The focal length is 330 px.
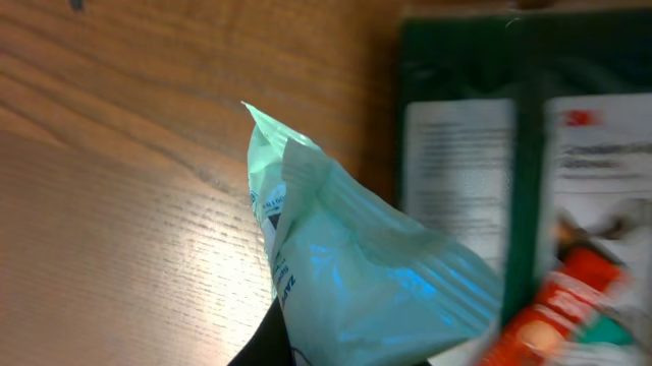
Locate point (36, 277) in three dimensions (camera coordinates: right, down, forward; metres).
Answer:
(-0.184, 0.061, 0.210)

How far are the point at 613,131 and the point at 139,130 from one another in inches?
9.85

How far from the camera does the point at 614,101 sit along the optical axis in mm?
160

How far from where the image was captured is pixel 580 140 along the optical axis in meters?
0.163

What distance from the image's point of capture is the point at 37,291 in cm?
21.2

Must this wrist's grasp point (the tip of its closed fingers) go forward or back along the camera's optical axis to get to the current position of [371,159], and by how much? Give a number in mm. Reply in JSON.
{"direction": "forward", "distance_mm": 88}

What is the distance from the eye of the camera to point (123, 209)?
198 millimetres

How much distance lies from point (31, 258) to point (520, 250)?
291mm

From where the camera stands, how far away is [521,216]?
170 mm

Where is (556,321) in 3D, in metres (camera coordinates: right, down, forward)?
(0.123, 0.074, 0.172)

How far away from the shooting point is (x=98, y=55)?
181mm

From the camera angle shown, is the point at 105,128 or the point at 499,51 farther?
the point at 105,128

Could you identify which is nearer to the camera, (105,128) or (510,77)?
(510,77)

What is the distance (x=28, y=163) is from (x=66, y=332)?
114mm

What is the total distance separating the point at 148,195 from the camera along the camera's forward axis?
0.639 feet

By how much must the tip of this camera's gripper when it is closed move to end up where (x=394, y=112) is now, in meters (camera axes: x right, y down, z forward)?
(0.039, -0.072, 0.082)

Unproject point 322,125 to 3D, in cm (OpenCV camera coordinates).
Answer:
(0.0, -3.1, 18.1)

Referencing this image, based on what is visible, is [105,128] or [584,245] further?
[105,128]

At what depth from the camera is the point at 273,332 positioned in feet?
0.204

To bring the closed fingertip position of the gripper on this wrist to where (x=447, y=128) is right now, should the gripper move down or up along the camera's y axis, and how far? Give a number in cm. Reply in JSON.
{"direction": "up", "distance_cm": 6.2}

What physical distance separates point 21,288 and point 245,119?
7.33 inches

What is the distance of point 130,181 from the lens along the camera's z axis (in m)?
0.194

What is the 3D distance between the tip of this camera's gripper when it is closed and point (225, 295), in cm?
13.0

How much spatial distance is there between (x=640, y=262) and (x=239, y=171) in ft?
0.710

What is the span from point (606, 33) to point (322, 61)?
0.452ft
